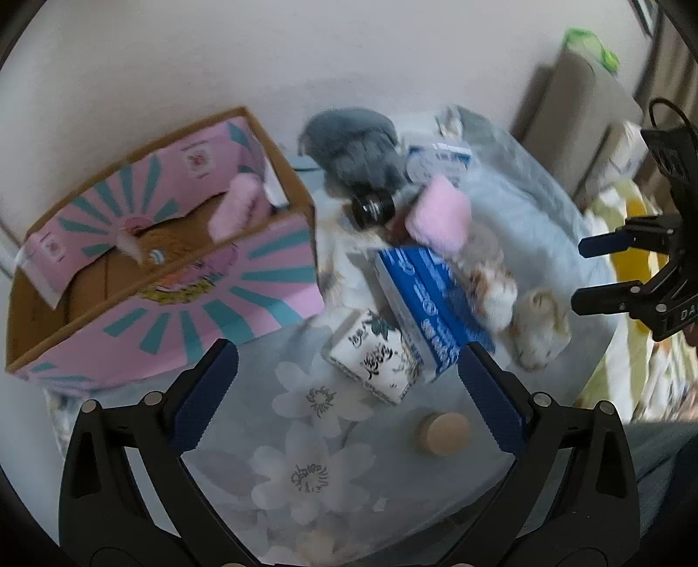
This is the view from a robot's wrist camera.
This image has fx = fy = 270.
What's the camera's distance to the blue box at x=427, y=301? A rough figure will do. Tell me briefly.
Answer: About 20 cm from the camera.
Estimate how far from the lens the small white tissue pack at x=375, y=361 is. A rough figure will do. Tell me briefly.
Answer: Looks like 20 cm.
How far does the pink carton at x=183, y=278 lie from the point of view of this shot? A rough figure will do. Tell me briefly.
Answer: It's 13 cm away.
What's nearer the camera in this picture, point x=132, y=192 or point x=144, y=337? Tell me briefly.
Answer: The closer one is point x=144, y=337.
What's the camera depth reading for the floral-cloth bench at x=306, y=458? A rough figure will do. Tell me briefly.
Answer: The camera is 17 cm from the floral-cloth bench at x=306, y=458.
